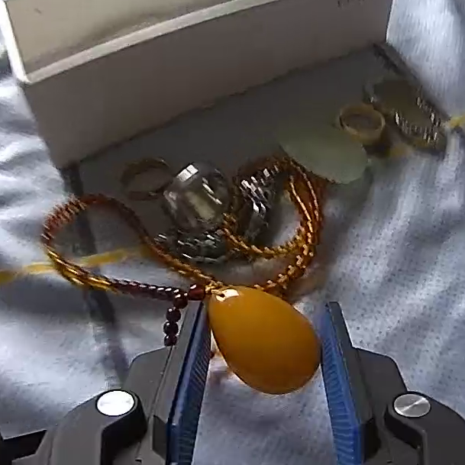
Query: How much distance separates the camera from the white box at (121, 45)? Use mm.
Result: 163
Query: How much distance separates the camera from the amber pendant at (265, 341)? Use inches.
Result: 4.4
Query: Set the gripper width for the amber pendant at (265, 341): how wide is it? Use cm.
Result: 2.2
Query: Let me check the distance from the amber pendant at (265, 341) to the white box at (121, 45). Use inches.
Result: 4.7
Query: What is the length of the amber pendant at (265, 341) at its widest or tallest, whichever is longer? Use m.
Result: 0.032
